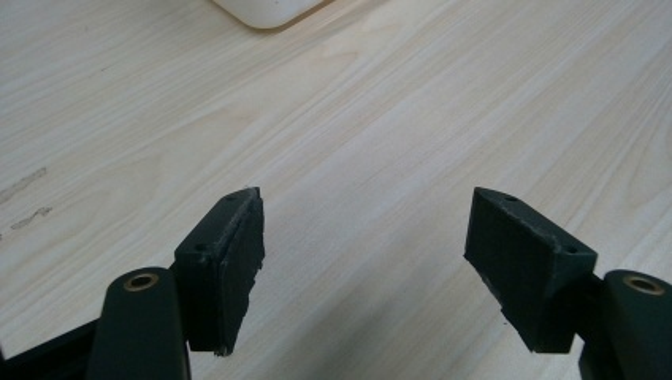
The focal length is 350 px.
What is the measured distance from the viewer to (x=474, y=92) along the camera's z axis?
19.8 cm

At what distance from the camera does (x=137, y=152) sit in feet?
0.617

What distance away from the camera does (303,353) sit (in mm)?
135

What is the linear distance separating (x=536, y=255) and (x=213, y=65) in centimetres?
21.3

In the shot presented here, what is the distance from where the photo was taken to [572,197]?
163 mm

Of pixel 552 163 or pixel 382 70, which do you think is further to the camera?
pixel 382 70

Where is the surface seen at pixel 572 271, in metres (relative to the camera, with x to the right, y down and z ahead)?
(0.048, 0.017, 0.069)

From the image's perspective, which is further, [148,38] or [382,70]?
[148,38]

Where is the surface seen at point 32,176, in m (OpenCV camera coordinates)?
(-0.163, -0.007, 0.183)

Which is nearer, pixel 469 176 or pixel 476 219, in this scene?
pixel 476 219

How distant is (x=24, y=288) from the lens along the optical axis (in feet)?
0.500

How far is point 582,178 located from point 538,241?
122 millimetres

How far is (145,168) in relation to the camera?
0.598ft

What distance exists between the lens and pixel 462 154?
177 millimetres

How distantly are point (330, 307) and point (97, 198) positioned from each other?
0.430ft

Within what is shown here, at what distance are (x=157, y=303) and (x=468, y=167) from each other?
153 mm

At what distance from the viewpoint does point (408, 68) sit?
21.1 cm
